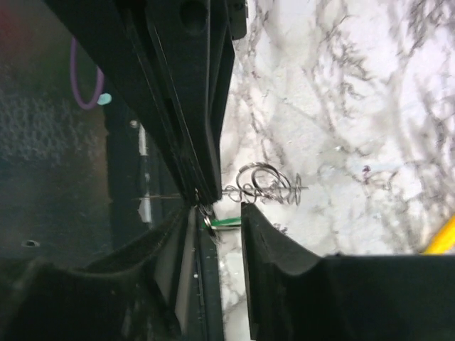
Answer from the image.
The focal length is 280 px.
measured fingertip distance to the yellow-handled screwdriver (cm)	33
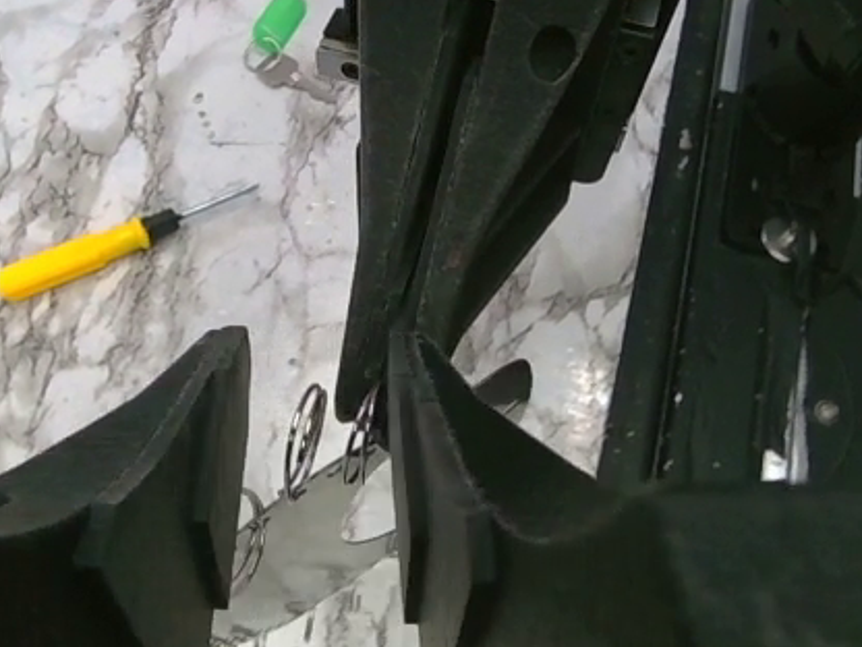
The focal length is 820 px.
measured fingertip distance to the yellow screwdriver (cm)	31
